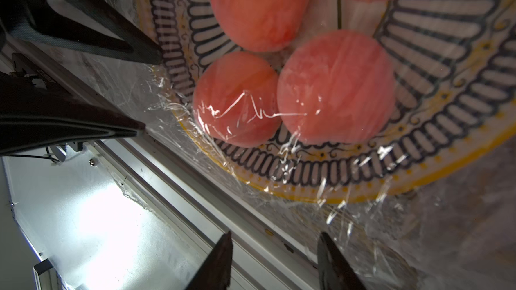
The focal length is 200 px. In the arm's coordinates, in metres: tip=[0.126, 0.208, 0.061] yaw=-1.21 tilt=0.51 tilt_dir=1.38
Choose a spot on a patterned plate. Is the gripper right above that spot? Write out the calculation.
Patterned plate: pixel (445, 52)
Going straight down, the gripper lands at: (306, 192)
Offset right in the picture ≈ 0.062 m
Offset up in the picture ≈ 0.083 m
Picture right, in the arm's axes = (cos(yaw), sin(yaw)) = (cos(-1.21), sin(-1.21)) = (0.353, -0.936)
Picture up, in the arm's axes = (-sin(yaw), cos(yaw)) = (0.936, 0.353)
Move = offset right · picture right + offset up · picture up = 0.062 · (0.353, -0.936) + 0.083 · (0.936, 0.353) = (0.100, -0.029) m
New position = tip + move = (0.126, 0.208) + (0.100, -0.029) = (0.226, 0.179) m
Distance to move = √(0.100² + (-0.029)²) = 0.104 m
Lined up (within 0.02 m)? 0.104 ≥ 0.02, so no
